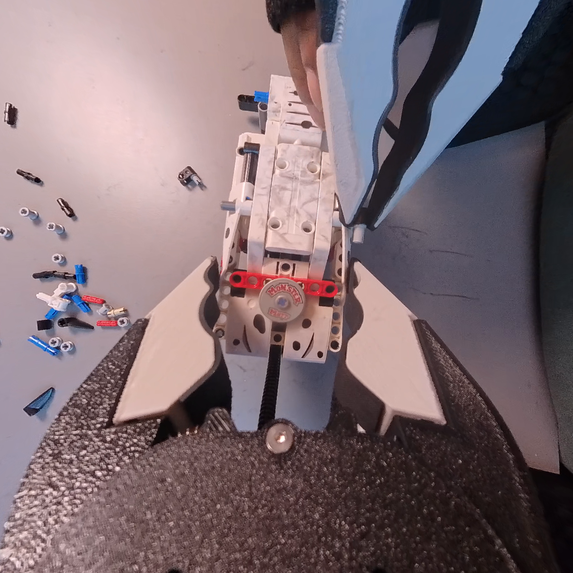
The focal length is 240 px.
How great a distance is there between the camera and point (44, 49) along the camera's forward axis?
20.7 centimetres

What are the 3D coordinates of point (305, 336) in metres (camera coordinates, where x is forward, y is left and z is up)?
(0.130, -0.010, -0.027)

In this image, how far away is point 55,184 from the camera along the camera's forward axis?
7.92 inches

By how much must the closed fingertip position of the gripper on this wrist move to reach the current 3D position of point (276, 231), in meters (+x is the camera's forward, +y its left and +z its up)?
(-0.035, 0.005, 0.013)

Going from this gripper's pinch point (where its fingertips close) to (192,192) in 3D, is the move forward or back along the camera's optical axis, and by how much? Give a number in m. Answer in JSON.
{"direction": "forward", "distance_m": 0.052}

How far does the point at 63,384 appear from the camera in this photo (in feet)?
0.631

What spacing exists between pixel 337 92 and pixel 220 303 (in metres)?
0.102

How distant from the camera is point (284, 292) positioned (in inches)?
4.76

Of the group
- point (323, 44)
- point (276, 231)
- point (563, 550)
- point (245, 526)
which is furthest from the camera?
point (563, 550)

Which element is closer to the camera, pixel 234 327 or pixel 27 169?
pixel 234 327

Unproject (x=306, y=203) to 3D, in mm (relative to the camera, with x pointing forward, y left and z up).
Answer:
(120, -10, 41)

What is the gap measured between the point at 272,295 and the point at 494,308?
205 mm

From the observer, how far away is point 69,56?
0.207 m

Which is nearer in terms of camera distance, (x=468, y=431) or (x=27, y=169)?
(x=468, y=431)

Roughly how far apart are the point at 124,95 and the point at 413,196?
266 millimetres

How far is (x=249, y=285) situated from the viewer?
124 mm

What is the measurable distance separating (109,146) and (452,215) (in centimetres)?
30.2

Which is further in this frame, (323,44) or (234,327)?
(234,327)

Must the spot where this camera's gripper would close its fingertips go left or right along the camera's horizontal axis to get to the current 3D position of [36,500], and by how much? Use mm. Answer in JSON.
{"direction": "left", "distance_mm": 48}

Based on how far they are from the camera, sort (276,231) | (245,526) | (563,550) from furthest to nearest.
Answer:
1. (563,550)
2. (276,231)
3. (245,526)

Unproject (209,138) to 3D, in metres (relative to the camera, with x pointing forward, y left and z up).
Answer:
(0.208, 0.066, 0.128)

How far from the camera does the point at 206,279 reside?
0.114 meters

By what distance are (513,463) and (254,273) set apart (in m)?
0.106

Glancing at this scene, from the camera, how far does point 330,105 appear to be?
8.3 cm

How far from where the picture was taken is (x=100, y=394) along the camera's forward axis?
6.4 centimetres

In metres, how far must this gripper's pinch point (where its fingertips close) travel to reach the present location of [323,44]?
0.100

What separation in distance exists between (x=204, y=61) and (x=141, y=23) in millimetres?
65
